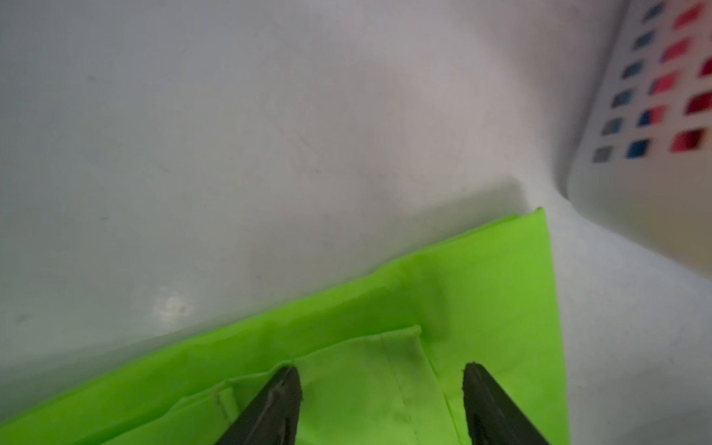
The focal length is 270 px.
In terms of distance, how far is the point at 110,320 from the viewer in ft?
0.280

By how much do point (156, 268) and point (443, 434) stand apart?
0.126m

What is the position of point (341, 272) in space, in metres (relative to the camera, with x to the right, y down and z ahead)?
(-0.005, 0.017, 0.101)

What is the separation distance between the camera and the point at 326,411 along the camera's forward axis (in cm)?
10.4

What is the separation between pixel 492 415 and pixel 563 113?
116 mm

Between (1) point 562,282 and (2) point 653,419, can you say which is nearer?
(1) point 562,282

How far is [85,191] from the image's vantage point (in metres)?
0.079

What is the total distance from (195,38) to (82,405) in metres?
0.106

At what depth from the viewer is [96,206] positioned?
8.0cm

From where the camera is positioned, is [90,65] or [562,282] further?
[562,282]

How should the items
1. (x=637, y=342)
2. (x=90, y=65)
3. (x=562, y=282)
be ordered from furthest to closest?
(x=637, y=342) > (x=562, y=282) > (x=90, y=65)

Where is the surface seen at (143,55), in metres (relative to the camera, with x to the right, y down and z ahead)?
(-0.058, -0.043, 0.077)

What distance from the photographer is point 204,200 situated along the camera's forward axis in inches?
3.40

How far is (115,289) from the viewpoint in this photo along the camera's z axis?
84mm

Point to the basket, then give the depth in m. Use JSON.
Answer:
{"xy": [643, 156], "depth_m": 0.086}

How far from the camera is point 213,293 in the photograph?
0.091 meters

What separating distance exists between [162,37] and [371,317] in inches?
4.16

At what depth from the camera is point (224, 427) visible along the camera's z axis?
0.304 feet
